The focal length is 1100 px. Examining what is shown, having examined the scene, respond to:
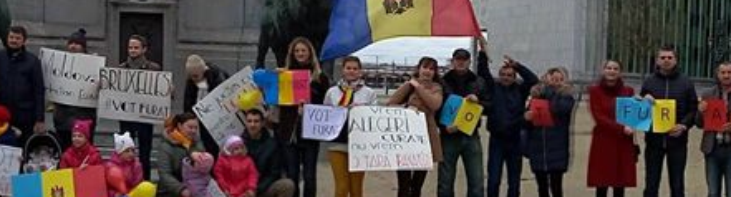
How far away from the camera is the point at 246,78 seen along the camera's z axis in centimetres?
938

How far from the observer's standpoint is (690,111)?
9165mm

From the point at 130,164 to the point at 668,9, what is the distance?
6155 centimetres

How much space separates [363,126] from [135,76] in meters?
2.45

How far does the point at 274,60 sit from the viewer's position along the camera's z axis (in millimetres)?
15903

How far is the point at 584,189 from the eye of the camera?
44.1 feet

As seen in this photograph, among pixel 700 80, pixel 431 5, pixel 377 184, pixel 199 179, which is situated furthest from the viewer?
pixel 700 80

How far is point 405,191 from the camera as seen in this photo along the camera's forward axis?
941 centimetres

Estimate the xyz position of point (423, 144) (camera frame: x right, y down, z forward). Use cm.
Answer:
(46, 38, 902)

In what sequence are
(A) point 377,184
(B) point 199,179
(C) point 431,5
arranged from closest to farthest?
1. (B) point 199,179
2. (C) point 431,5
3. (A) point 377,184

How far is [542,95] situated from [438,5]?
1.61m

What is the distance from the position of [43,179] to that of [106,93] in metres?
1.74

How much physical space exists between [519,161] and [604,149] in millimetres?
736

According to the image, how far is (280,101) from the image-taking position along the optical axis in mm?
8987

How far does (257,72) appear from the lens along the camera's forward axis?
9.06 m

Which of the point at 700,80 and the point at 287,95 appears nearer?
the point at 287,95

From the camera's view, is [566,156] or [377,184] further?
[377,184]

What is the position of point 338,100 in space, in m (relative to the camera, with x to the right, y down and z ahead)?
(-0.22, 0.01, 9.07)

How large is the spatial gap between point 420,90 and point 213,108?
181cm

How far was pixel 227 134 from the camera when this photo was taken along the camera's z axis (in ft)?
30.7

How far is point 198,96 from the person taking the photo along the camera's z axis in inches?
377

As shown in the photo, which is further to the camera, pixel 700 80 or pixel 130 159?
pixel 700 80

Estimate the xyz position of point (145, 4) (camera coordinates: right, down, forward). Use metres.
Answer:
(-3.33, -1.42, 16.33)
